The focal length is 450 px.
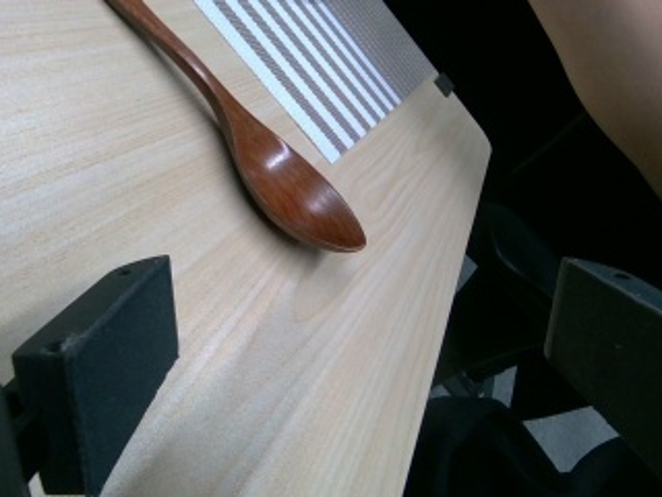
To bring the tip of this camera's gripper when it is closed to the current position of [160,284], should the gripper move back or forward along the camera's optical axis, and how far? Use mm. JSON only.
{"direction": "back", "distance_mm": 27}

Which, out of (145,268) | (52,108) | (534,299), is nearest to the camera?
(145,268)

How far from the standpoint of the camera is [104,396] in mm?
65

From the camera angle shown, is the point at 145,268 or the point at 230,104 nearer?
the point at 145,268

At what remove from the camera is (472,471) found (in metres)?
0.24

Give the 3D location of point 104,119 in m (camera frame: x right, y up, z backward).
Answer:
(-0.073, 0.042, -0.143)

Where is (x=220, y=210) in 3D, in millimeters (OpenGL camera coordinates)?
(-39, 14, -159)

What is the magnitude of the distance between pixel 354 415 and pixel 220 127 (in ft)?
0.40

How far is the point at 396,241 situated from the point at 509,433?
0.16 meters

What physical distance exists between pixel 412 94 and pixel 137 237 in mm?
307

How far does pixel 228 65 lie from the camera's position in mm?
207

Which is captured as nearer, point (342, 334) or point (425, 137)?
point (342, 334)

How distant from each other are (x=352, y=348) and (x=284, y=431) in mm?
48

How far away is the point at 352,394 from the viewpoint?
0.16 m

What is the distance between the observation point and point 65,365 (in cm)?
5.6

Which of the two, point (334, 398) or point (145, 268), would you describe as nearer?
point (145, 268)

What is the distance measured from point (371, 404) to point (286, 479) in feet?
0.16

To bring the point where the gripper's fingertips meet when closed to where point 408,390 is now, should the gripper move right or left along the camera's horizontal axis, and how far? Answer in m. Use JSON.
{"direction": "right", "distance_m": 0.024}

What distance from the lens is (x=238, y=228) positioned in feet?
0.53

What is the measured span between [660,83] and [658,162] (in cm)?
5.5

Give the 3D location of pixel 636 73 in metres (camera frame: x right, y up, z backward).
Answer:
(0.215, 0.123, -0.317)

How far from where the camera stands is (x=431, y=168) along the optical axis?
32.3 cm

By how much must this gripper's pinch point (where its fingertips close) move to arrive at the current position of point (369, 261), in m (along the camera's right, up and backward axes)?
(0.010, 0.001, -0.096)

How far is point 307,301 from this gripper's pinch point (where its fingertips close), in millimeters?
58

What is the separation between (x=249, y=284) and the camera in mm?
153

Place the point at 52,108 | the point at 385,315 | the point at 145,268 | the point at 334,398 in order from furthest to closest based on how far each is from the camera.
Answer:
the point at 385,315 → the point at 334,398 → the point at 52,108 → the point at 145,268

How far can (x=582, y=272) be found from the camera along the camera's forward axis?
9.0 cm
